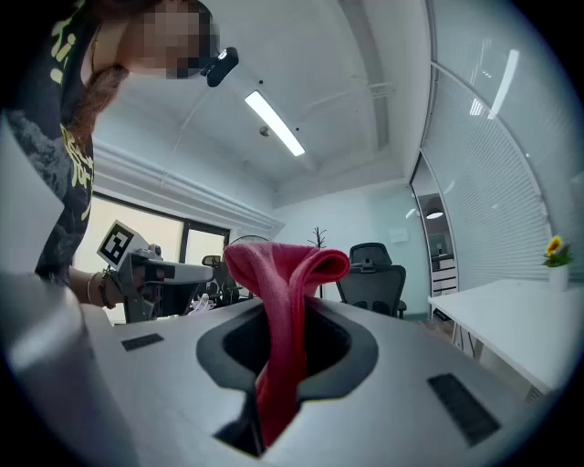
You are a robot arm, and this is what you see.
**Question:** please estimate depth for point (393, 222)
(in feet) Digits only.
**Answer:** 6.8

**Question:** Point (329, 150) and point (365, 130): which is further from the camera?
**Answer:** point (329, 150)

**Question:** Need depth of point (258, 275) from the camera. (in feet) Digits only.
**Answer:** 0.3

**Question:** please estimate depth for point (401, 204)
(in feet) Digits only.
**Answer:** 6.7

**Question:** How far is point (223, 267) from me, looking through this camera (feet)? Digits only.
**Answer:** 6.5

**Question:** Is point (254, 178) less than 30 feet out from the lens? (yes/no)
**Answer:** yes

